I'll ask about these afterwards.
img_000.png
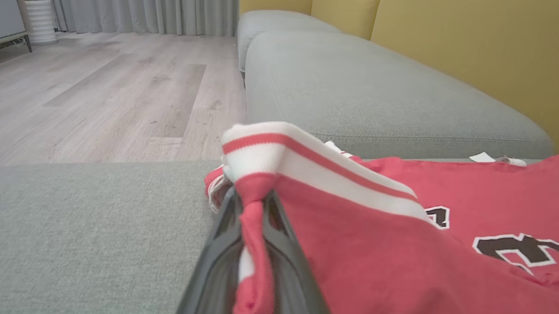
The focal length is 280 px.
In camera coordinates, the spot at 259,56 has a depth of 100.2 centimeters.
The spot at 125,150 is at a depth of 99.6 centimeters.
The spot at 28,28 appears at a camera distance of 208.8 centimeters.
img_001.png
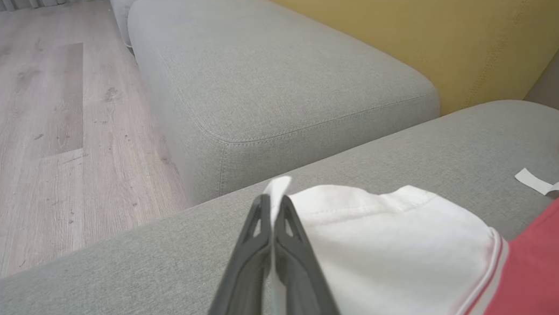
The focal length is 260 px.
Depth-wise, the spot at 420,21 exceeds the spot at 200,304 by 48.5 centimeters.
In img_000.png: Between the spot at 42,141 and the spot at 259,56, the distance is 88.7 centimeters.
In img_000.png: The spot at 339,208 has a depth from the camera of 11.4 centimeters.
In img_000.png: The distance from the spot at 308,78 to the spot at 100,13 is 343.7 centimeters.
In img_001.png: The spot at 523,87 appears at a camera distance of 66.8 centimeters.
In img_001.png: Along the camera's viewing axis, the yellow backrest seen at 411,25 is 68.4 centimeters out.
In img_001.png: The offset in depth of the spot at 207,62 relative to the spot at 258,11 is -31.8 centimeters.
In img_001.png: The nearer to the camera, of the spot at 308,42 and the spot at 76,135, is the spot at 308,42.
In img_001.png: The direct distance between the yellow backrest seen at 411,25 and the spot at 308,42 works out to 26.4 centimeters.
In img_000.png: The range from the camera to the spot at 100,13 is 302.0 centimeters.
